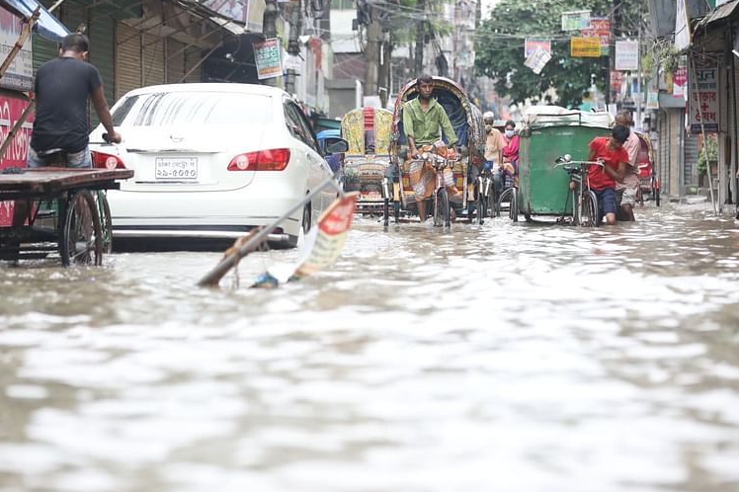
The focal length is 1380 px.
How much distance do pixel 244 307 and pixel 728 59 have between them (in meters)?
20.2

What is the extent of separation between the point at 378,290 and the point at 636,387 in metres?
3.45

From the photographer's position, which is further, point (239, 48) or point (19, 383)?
point (239, 48)

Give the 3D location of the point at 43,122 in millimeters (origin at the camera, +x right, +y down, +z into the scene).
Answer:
(-2424, -923, 10260)

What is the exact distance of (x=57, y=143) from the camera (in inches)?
404

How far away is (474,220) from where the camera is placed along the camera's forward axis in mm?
19925

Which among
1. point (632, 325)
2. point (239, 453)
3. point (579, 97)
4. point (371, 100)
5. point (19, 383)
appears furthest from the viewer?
point (579, 97)

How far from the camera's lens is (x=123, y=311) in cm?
719

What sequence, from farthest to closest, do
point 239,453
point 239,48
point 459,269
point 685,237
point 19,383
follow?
point 239,48 → point 685,237 → point 459,269 → point 19,383 → point 239,453

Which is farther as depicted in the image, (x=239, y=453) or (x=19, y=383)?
(x=19, y=383)

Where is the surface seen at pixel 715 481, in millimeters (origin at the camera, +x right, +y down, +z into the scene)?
(914, 622, 3637)

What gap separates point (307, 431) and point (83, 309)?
3335 millimetres

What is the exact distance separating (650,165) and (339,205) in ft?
67.2

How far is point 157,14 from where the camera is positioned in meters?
24.9

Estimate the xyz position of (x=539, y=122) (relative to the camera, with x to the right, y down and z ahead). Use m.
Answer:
(2.36, -1.72, 19.09)

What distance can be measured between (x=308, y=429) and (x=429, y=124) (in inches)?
491

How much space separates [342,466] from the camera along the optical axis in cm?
378

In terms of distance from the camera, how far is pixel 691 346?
6.03 metres

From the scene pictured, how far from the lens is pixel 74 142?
10298 mm

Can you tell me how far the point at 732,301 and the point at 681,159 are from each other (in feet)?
120

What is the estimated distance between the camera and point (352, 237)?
14.8 meters

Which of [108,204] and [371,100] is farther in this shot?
[371,100]

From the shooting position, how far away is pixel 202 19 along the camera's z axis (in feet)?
83.1
